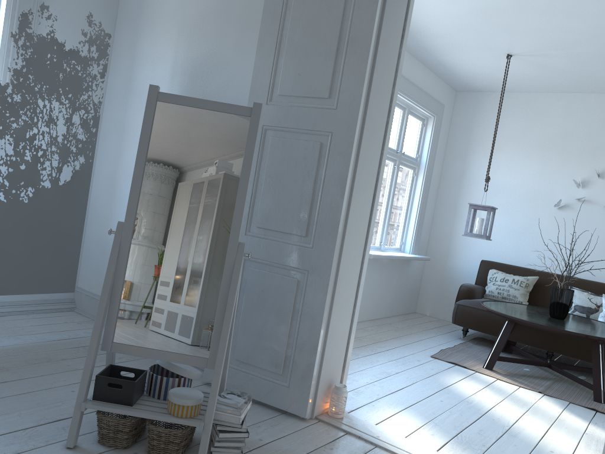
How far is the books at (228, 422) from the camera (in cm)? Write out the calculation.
Edges: (213, 417), (243, 420)
Physical size ≈ 13.0 cm
Size in pixels = √((243 − 213)² + (420 − 417)²) = 30 px
Focal length ≈ 520 px
Depth = focal length × physical size / size in pixels = 520 × 13.0 / 30 = 225.3 cm
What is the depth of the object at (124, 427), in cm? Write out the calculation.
Edges: (97, 427), (145, 427)
Physical size ≈ 20.7 cm
Size in pixels = 145 − 97 = 48 px
Depth = focal length × physical size / size in pixels = 520 × 20.7 / 48 = 224.2 cm
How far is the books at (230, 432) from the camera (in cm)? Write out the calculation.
Edges: (212, 430), (248, 436)
Physical size ≈ 16.0 cm
Size in pixels = √((248 − 212)² + (436 − 430)²) = 36 px
Depth = focal length × physical size / size in pixels = 520 × 16.0 / 36 = 231.1 cm
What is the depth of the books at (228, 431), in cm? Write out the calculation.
Edges: (212, 430), (248, 435)
Physical size ≈ 15.6 cm
Size in pixels = √((248 − 212)² + (435 − 430)²) = 36 px
Depth = focal length × physical size / size in pixels = 520 × 15.6 / 36 = 225.3 cm
